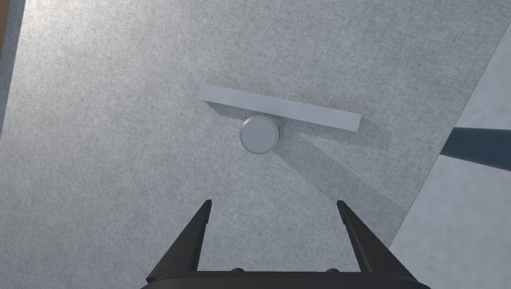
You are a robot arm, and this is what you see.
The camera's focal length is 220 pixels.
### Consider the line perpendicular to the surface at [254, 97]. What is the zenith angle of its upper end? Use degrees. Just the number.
0

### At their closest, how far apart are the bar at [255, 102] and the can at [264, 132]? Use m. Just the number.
0.004

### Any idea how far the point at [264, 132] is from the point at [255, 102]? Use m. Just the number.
0.123

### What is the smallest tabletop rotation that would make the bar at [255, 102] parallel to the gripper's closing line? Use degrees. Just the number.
12

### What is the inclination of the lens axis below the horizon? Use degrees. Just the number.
78

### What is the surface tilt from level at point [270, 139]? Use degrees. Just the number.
1

